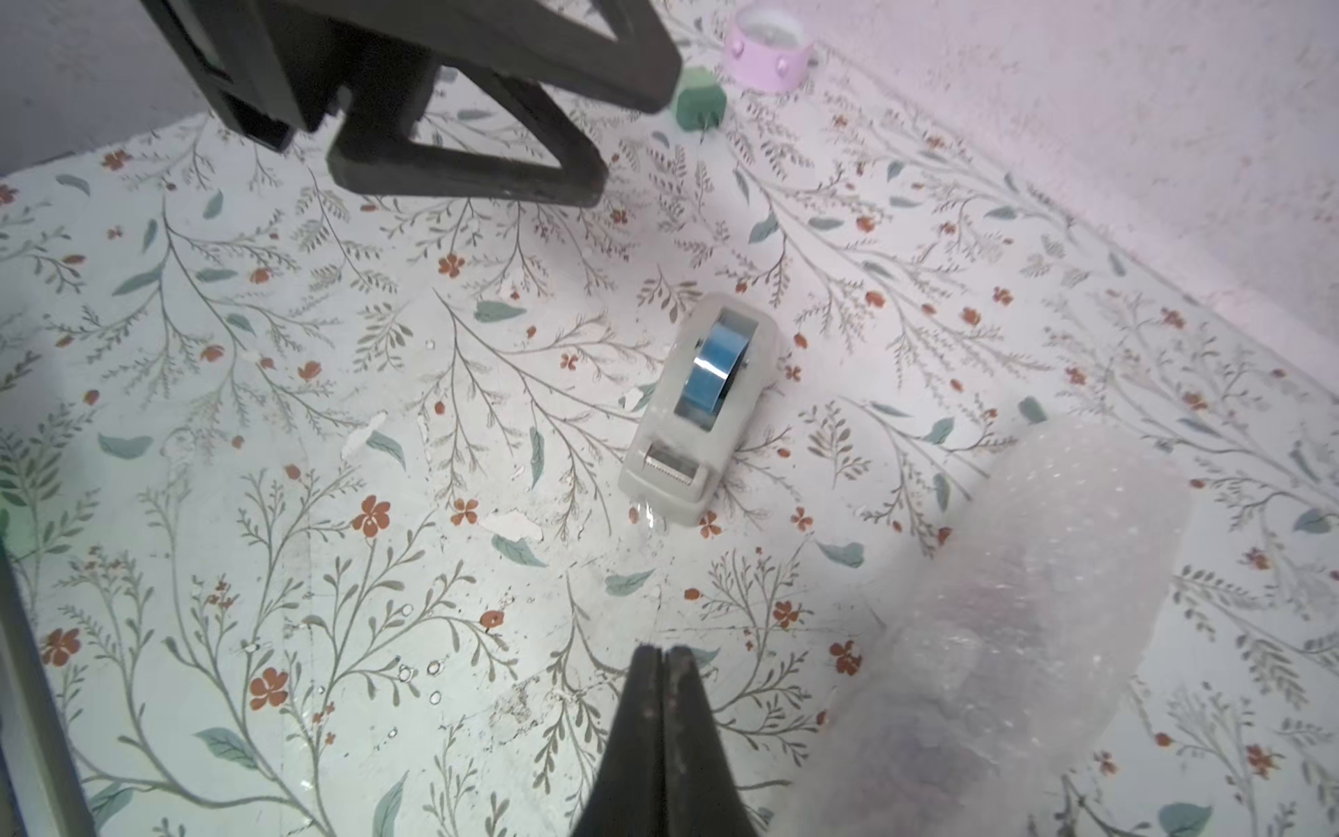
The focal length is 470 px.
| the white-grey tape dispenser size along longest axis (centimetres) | 12.0 |
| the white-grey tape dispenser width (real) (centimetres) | 5.3 |
